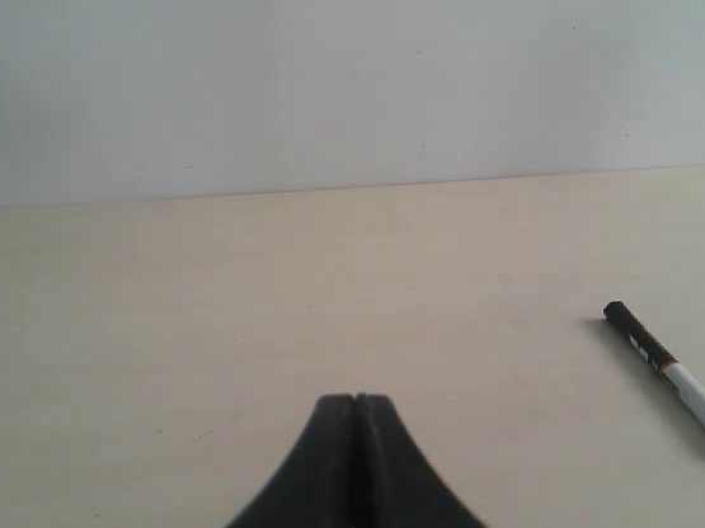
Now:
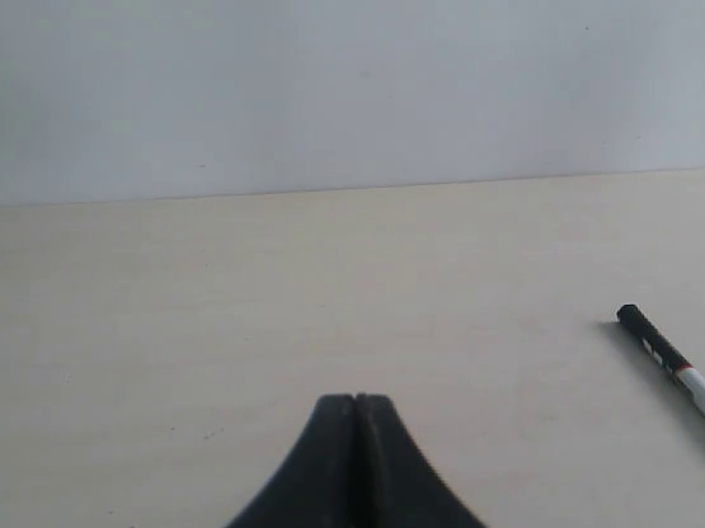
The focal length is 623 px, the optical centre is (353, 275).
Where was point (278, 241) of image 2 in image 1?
[266, 242]
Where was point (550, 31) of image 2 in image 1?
[535, 30]
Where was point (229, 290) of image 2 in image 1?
[216, 291]
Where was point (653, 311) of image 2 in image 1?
[638, 308]
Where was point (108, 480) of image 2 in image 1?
[94, 484]
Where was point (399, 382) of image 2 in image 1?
[387, 382]
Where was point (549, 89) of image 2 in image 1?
[535, 88]
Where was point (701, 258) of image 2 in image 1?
[687, 254]
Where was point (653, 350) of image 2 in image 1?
[639, 347]
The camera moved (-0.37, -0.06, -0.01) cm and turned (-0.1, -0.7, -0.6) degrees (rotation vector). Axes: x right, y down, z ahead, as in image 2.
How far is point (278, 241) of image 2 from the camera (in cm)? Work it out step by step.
Match in image 1: (266, 242)
Lens distortion: small
Corrected for the turn = (266, 242) rotated by (0.1, 0.7, 0.6) degrees = (274, 240)
Shift in x = 274 - 278 = -4 px, too small to triangulate
Depth ≈ 58.8 cm
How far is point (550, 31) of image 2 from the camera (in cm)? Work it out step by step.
Match in image 1: (535, 30)
Lens distortion: small
Corrected for the turn = (535, 30) rotated by (0.1, 0.7, 0.6) degrees = (546, 30)
Shift in x = 546 - 550 = -4 px, too small to triangulate
Depth ≈ 62.8 cm
